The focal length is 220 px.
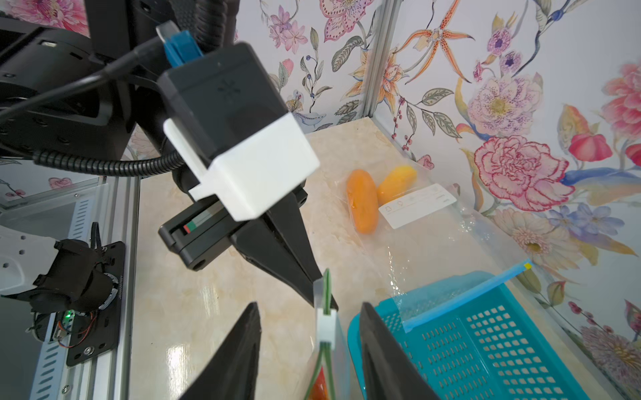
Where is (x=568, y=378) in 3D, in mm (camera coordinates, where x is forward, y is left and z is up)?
(286, -325, -222)

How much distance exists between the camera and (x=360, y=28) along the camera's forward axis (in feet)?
1.897

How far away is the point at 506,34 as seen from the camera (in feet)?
1.217

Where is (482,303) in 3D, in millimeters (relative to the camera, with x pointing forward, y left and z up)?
(372, -281, -173)

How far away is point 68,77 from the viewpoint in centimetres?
11.4

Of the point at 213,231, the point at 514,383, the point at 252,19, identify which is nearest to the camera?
the point at 213,231

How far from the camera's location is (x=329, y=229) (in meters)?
0.521

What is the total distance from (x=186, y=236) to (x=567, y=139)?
1.691ft

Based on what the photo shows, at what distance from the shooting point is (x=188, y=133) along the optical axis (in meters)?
0.064

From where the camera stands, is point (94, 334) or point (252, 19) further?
point (252, 19)

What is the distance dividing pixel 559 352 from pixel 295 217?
1.874 ft

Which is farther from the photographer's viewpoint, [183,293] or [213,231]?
[183,293]

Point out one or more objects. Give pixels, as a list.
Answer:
- white plastic slider (327,325)

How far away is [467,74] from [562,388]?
1.586 feet

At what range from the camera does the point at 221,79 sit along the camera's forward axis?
0.207 feet

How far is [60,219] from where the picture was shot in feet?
1.730

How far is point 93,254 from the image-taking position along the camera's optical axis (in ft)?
1.227

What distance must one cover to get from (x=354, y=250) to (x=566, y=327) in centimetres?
40.4
